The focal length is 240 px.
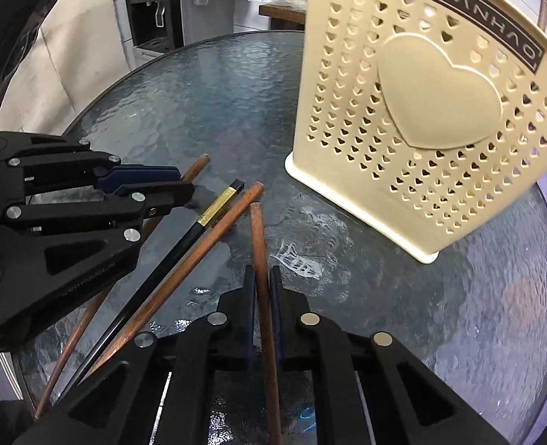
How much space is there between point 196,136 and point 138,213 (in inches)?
4.38

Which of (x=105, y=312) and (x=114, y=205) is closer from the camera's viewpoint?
(x=114, y=205)

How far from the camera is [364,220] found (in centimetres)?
14.9

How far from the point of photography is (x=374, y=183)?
0.402 ft

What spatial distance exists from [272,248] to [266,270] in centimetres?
2.5

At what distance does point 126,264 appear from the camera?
8.0cm

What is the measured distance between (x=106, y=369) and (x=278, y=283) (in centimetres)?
8.1

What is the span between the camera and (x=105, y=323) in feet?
0.353

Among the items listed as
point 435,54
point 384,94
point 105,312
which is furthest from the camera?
point 105,312

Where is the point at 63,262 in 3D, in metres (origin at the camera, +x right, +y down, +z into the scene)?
(-0.074, 0.016, 0.059)

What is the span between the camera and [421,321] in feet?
0.413

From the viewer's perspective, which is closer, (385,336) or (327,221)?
(385,336)

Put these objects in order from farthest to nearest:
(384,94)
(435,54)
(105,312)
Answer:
(105,312), (384,94), (435,54)

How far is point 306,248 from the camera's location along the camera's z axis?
14.5 cm

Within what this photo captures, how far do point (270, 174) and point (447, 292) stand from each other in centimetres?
16.2

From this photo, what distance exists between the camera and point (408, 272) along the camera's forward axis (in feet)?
0.466

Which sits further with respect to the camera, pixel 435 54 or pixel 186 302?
pixel 186 302

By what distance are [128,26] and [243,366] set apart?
1076 millimetres

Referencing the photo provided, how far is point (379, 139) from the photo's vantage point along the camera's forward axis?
10.4 centimetres

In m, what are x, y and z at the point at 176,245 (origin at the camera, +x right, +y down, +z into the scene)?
(-0.057, 0.014, 0.133)

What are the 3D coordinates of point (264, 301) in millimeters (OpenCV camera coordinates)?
(-4, 39, 114)

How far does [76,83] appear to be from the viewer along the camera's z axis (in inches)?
21.27

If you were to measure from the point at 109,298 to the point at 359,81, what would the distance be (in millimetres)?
179
